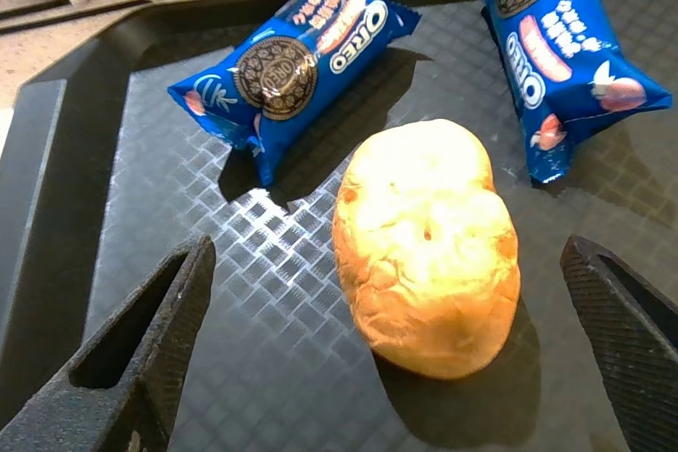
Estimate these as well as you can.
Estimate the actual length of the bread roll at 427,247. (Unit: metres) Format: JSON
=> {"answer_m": 0.086}
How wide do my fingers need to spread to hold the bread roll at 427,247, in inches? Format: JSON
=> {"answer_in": 2.3}
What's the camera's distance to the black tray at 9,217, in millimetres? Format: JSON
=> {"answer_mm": 194}
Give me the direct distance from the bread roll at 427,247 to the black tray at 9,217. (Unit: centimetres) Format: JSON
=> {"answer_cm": 17.6}
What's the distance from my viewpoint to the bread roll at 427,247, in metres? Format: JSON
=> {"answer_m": 0.140}
